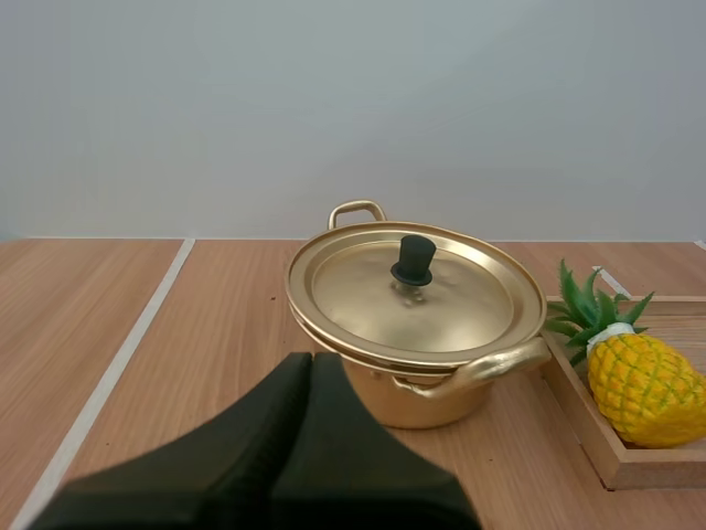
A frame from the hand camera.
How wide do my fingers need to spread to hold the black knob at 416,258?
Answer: 2.1 cm
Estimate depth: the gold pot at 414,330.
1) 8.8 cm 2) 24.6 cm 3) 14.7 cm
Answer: 2)
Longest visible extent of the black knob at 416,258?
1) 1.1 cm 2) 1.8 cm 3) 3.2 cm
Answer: 3)
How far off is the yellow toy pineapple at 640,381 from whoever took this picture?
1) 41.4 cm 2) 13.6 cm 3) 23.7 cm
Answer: 3)
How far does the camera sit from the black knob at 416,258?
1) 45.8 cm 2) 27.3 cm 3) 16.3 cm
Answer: 2)
